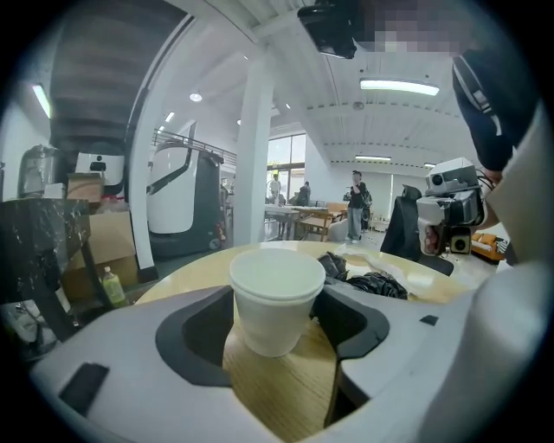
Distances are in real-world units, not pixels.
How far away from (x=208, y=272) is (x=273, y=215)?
1.163m

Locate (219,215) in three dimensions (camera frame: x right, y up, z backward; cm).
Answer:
(-61.5, 7.8, -132.3)

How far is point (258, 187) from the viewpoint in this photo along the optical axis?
1181 millimetres

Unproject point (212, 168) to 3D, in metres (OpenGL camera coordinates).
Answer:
(-0.650, 0.551, -1.181)

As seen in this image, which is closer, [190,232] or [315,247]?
[315,247]

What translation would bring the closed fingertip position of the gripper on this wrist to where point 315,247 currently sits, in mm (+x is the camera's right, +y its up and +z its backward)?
(102, -18, -259)

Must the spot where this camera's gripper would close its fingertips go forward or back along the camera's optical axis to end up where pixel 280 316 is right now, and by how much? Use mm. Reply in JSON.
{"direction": "back", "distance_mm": 45}

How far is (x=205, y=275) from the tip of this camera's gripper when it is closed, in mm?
154

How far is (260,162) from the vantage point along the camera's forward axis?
3.801 feet

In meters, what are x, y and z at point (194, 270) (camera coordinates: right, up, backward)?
(-0.147, -0.084, -0.203)

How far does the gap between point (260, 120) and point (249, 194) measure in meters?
0.722

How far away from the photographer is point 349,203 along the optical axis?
2.949 meters

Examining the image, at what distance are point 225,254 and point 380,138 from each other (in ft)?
14.752

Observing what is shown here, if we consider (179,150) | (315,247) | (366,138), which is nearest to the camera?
(315,247)

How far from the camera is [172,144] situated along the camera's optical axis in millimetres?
838

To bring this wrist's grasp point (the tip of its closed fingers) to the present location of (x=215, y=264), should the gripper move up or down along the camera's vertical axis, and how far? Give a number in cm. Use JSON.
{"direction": "down", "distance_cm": 2.7}

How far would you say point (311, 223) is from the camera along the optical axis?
3.605ft

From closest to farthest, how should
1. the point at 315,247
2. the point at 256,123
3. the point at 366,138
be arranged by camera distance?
the point at 315,247 → the point at 256,123 → the point at 366,138

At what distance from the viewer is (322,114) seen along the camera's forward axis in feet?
7.016

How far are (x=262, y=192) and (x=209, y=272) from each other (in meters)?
1.109

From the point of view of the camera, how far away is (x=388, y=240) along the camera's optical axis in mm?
1036

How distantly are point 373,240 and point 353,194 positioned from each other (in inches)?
58.72

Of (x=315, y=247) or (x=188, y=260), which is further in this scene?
(x=188, y=260)

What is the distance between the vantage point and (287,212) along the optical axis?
1.201 meters

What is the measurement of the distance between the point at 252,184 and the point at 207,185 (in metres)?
0.465

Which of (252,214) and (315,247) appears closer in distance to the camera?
(315,247)

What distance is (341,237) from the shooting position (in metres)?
3.024
